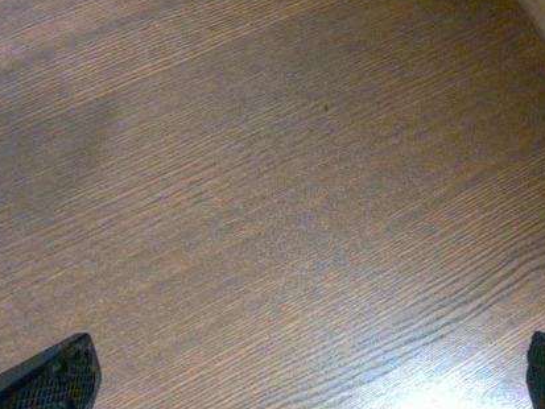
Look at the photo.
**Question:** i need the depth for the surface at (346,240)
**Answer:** I'd say 313mm.

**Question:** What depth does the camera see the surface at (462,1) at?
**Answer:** The depth is 358mm.

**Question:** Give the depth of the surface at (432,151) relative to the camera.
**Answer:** Close to 330mm.

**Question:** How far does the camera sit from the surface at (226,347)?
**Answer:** It's roughly 294mm from the lens.

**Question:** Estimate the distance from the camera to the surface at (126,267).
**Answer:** Roughly 300mm.

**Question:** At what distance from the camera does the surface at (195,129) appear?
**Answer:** I'd say 321mm.

